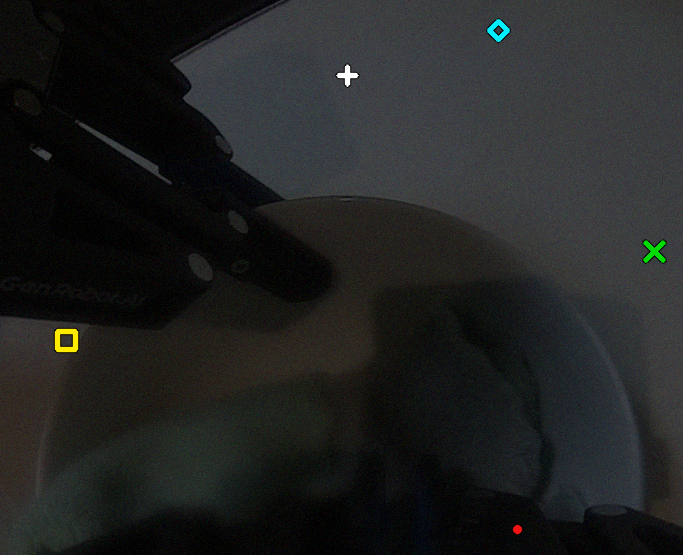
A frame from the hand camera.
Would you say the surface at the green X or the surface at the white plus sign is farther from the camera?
Farther: the surface at the white plus sign

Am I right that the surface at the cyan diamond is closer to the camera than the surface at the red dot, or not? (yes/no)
no

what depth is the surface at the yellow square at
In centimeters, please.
It's 19.6cm away.

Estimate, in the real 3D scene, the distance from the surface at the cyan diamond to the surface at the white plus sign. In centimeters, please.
~9.2cm

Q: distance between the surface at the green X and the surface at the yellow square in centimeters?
I get 24.9cm.

